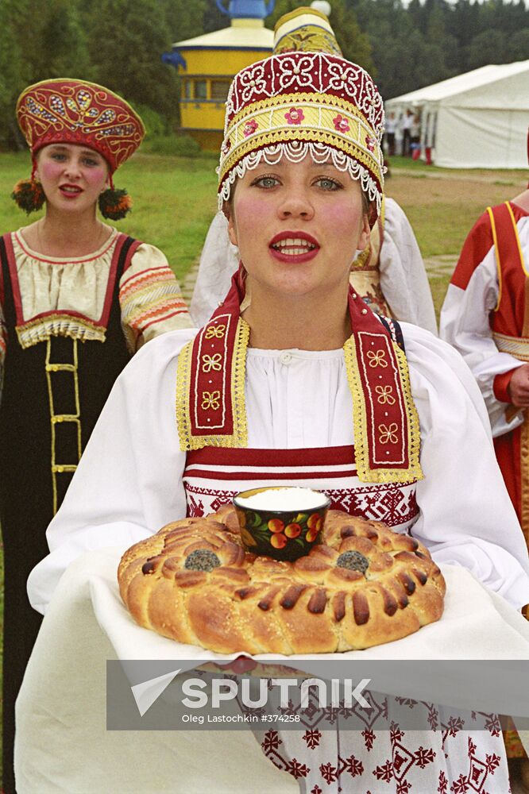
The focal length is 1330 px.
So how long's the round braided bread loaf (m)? I make the round braided bread loaf about 0.34 m.
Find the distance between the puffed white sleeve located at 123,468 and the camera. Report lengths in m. Close to 1.68 m.
